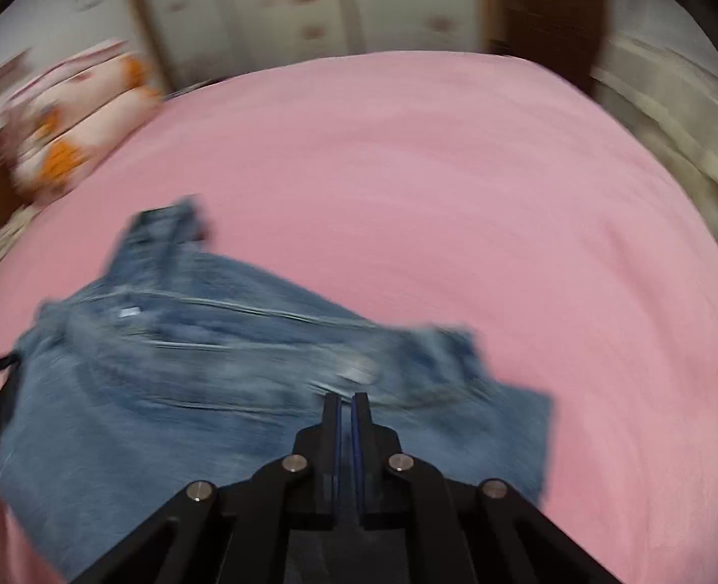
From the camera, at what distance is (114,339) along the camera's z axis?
7.27 inches

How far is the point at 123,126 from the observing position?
783mm

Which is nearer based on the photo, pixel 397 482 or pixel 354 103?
pixel 397 482

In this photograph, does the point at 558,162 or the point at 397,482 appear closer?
the point at 397,482

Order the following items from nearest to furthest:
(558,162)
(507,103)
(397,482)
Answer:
(397,482), (558,162), (507,103)

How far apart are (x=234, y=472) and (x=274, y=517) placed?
88 millimetres

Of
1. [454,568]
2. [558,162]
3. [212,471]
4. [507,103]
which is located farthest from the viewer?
[507,103]

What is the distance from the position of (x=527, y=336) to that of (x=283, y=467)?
16.4 centimetres

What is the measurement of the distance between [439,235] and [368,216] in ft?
0.208

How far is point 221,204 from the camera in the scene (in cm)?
31.5

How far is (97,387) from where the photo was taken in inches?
6.41

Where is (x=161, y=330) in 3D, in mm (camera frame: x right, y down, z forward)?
(-136, 24, 182)

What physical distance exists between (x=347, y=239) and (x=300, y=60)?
175.6 cm

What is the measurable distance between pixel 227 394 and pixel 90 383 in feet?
0.460

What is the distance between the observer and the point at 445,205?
256 millimetres

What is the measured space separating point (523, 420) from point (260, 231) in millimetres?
252

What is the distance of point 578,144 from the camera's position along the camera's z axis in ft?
1.044

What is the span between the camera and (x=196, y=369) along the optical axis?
0.161 meters

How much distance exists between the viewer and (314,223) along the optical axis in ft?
0.867

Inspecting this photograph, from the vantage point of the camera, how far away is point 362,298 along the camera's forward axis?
209 millimetres

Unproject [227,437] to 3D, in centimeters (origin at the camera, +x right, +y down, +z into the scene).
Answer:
(-6.6, 7.2, 13.4)

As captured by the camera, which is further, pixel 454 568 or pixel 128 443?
pixel 128 443

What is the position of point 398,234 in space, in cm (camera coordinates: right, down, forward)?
(3.1, -4.5, 24.1)
